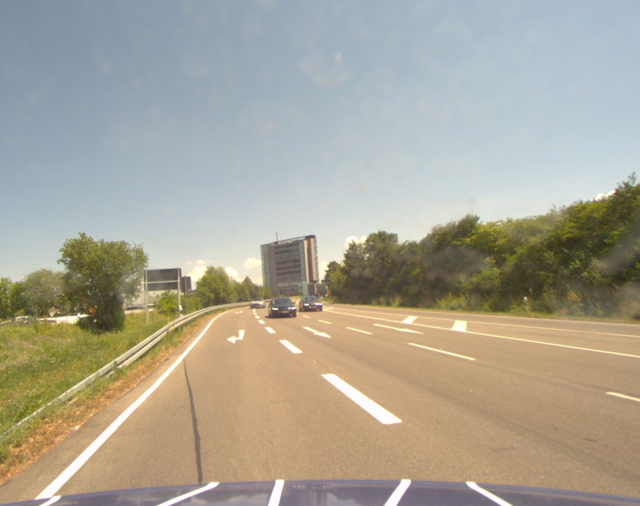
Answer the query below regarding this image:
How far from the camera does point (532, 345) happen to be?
37.2 ft

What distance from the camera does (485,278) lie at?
1123 inches

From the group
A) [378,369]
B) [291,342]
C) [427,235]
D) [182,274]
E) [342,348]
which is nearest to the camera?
[378,369]

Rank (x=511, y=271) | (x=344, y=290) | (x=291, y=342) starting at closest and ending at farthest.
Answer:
1. (x=291, y=342)
2. (x=511, y=271)
3. (x=344, y=290)

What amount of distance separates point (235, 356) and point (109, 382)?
13.3ft

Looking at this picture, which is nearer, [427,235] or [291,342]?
[291,342]

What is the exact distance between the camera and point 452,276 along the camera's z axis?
35.0m

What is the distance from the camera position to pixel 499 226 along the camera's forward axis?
3350cm

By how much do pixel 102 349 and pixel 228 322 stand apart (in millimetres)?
12573

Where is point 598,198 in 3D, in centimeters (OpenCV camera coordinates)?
(1810, -339, 2734)

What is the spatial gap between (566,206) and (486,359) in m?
25.6

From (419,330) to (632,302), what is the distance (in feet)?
36.8

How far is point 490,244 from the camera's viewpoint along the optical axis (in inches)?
1304

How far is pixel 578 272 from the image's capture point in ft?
73.6

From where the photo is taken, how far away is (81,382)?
6.14 m

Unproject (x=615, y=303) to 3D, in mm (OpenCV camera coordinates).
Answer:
(14462, 2652, 20061)

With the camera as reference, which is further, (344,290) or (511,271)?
(344,290)

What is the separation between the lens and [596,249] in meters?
24.7

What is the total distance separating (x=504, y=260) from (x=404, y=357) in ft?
76.4

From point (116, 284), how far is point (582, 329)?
28041mm

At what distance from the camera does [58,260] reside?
89.0 feet

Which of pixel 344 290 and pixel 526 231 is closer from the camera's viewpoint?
pixel 526 231

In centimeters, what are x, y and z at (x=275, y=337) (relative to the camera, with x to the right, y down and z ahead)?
(-187, 341, 1450)
